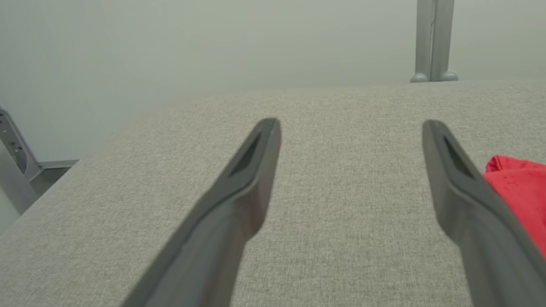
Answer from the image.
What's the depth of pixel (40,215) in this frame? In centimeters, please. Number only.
36.8
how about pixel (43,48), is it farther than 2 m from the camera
nope
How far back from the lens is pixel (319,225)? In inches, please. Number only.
10.5
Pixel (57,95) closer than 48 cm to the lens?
nope
